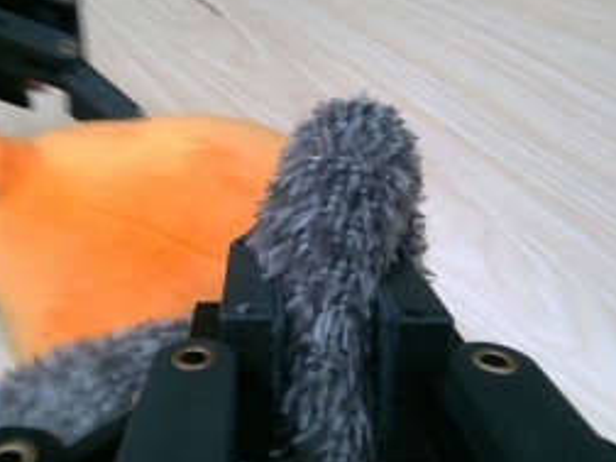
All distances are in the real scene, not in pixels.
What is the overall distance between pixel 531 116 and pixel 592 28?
0.091 meters

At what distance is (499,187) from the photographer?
0.861 feet

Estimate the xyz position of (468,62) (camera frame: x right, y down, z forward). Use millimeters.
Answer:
(94, -100, 325)

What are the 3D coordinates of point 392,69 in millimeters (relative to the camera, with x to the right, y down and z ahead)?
(50, -98, 329)

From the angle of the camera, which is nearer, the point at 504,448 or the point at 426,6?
the point at 504,448

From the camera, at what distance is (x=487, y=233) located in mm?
246

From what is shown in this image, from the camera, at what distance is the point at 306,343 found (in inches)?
3.08

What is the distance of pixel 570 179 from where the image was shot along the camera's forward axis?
261 millimetres

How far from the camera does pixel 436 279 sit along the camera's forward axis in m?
0.233

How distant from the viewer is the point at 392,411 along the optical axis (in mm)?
75

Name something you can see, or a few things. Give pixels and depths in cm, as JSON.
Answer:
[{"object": "plush", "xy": [108, 235], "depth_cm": 12.6}]

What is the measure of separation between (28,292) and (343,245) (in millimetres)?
94

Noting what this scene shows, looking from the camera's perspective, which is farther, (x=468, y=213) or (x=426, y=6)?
(x=426, y=6)

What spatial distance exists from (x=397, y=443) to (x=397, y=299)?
0.066 ft

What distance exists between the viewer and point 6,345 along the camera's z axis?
0.751 feet

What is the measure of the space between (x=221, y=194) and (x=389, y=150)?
4.3 cm

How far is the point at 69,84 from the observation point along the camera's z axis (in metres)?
0.166

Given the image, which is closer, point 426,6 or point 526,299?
point 526,299
